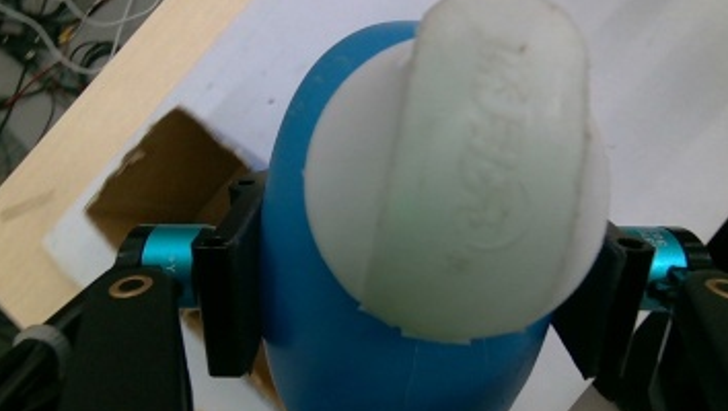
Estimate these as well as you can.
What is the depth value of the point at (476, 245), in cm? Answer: 6.2 cm
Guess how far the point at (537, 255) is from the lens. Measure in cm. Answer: 6.2 cm
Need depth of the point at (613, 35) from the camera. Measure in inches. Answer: 17.2 in
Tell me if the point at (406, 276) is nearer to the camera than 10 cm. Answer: yes
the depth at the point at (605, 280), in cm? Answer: 8.2 cm
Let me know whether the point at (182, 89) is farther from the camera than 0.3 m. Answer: yes
